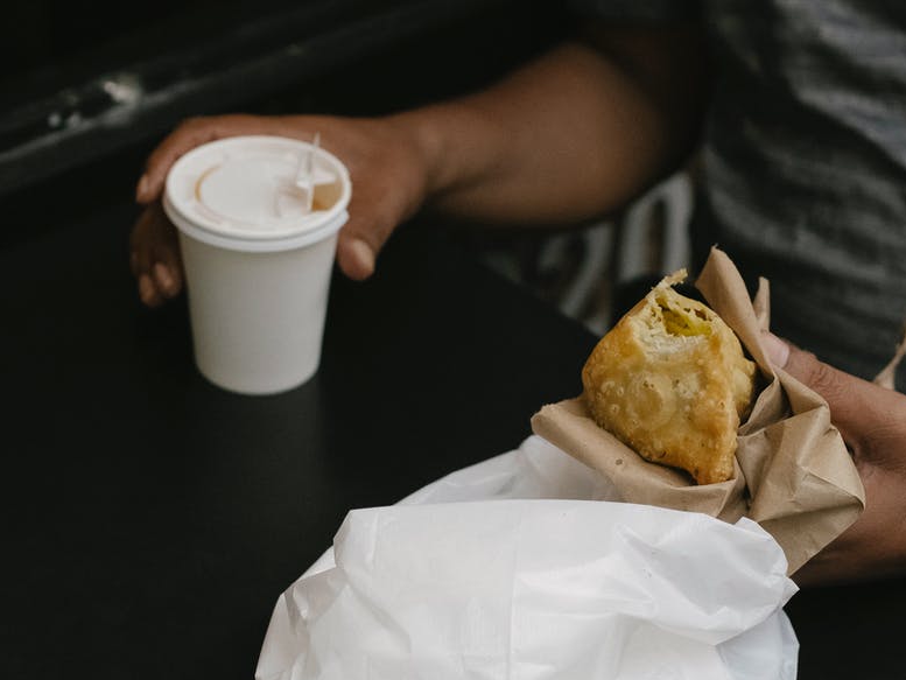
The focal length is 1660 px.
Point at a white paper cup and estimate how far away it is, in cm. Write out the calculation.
Position in the image: (255, 257)
Endpoints: (253, 137), (261, 391)
Size in pixels = √((261 − 253)² + (391 − 137)²) = 254 px
Real size ≈ 11.5 cm
Distance = focal length × real size / size in pixels = 1660 × 11.5 / 254 = 75.2 cm
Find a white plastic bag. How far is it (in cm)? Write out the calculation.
Position in the image: (533, 614)
Endpoints: (272, 622), (793, 593)
Size in pixels = √((793 − 272)² + (622 − 593)²) = 522 px
Real size ≈ 18.8 cm
Distance = focal length × real size / size in pixels = 1660 × 18.8 / 522 = 59.8 cm
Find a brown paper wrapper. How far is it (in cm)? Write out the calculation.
Position in the image: (767, 444)
Endpoints: (549, 405), (863, 495)
Size in pixels = √((863 − 549)² + (495 − 405)²) = 327 px
Real size ≈ 12.4 cm
Distance = focal length × real size / size in pixels = 1660 × 12.4 / 327 = 62.9 cm
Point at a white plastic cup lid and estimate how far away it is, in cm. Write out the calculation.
Position in the image: (255, 194)
Endpoints: (163, 194), (351, 194)
Size in pixels = 351 − 163 = 188 px
Real size ≈ 8.4 cm
Distance = focal length × real size / size in pixels = 1660 × 8.4 / 188 = 74.2 cm
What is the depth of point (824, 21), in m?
0.881
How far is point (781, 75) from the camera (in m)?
0.908
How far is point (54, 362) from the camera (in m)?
0.780
